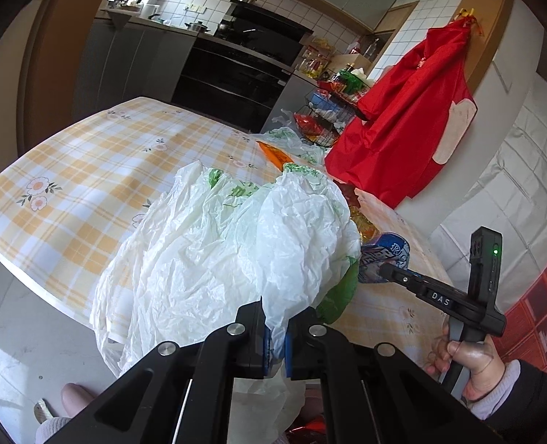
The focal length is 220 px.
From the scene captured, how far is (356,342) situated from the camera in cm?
24.9

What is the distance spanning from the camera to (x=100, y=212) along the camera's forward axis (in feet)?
0.676

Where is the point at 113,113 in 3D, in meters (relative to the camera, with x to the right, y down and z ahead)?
(-0.370, -0.256, 0.375)

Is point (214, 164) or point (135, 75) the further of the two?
point (135, 75)

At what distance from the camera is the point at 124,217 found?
222 mm

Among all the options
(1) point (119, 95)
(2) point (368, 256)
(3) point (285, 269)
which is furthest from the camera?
(1) point (119, 95)

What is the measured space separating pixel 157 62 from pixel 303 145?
154.4 centimetres

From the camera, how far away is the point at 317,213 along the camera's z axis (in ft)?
0.389

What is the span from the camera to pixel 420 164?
633mm

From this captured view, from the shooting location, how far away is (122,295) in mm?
162

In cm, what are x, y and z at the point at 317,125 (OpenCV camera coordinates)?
(30.4, -66.9, 142.6)

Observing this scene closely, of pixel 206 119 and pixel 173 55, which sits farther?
pixel 173 55

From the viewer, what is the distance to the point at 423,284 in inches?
7.48

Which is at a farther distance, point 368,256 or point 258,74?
point 258,74

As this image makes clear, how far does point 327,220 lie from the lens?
0.384ft

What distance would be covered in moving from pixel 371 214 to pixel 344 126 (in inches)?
37.49

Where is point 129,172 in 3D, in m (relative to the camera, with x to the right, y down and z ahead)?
(-0.212, -0.074, 0.277)

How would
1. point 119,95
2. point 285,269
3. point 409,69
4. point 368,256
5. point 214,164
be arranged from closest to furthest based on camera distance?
point 285,269 < point 368,256 < point 214,164 < point 409,69 < point 119,95

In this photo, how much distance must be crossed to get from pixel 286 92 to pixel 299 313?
198.0 centimetres

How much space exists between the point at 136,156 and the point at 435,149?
842 mm

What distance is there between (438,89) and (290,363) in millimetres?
844

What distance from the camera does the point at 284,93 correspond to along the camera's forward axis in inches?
66.96

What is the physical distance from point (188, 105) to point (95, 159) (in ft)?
6.074
